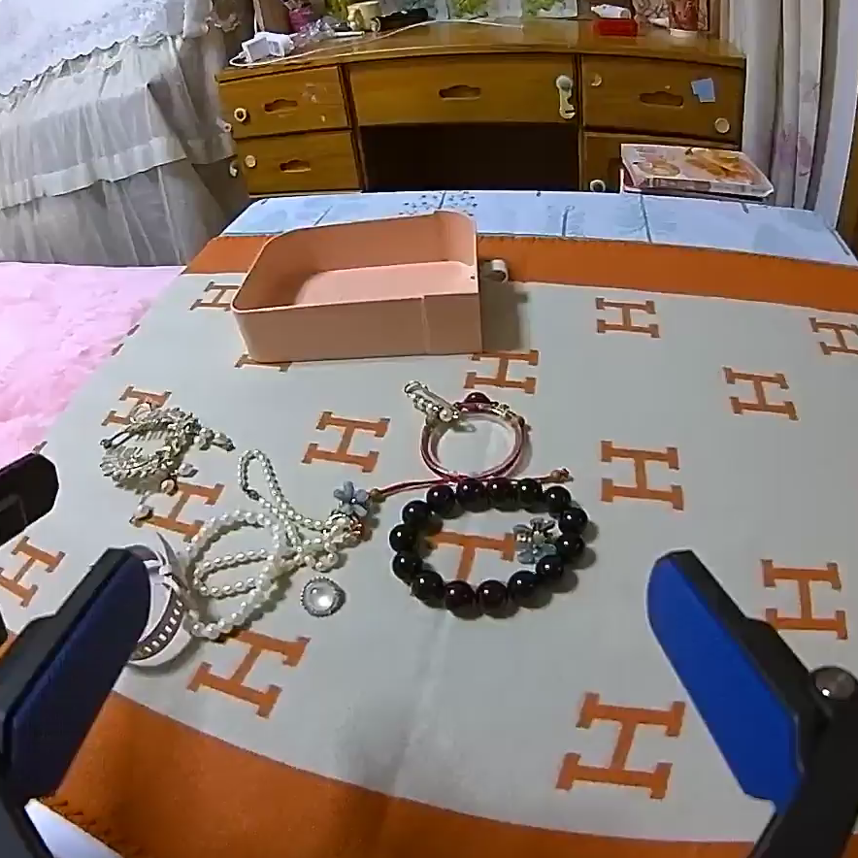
1. Can you estimate how wide the peach box actually is? Roughly is fine.
0.19 m
2. What's the range from the camera to the peach box? Roughly is fine.
0.51 m
